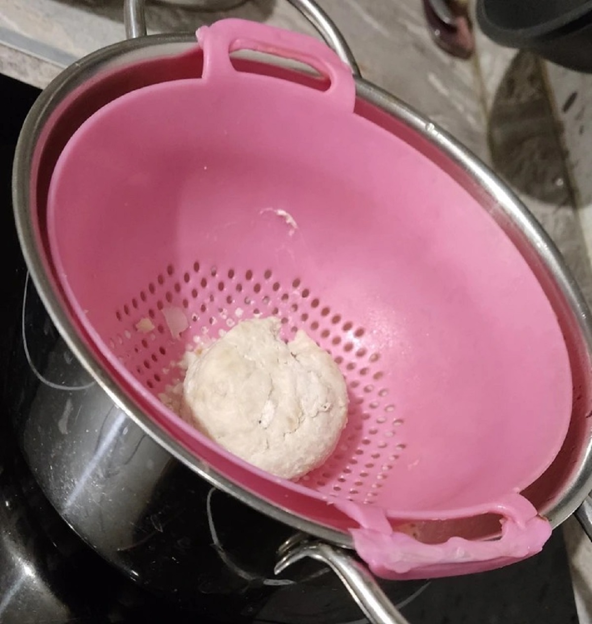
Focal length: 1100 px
1. Longest visible extent of the pink handle loop at <453, 550>?
Roughly 0.067 metres
2. Tell me how wide the dough ball at <268, 398> is.
Roughly 0.070 metres
